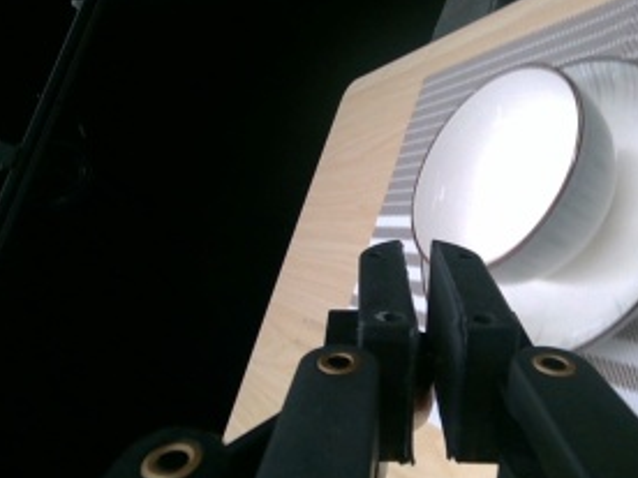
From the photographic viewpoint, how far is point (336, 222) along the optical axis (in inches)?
22.01

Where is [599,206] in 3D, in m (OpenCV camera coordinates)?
(0.129, -0.015, 0.220)

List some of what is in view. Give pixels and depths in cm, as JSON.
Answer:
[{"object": "bowl", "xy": [505, 165], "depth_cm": 25.7}]

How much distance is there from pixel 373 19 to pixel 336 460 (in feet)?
4.860

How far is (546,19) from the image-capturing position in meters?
0.365

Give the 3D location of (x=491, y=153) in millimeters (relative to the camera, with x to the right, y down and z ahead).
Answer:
(94, -47, 268)

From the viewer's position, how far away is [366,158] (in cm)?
54.9

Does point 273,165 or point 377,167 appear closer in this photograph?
point 377,167

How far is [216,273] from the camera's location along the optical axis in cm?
122.0

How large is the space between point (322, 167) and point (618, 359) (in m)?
0.470

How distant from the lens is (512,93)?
0.261m

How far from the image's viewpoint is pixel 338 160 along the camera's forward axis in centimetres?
61.6

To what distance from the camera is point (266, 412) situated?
54.7 cm

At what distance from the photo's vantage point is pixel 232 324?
124.8 cm

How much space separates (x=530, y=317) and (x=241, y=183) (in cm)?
102.6

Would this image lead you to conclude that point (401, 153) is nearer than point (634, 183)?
No

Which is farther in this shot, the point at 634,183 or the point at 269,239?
the point at 269,239
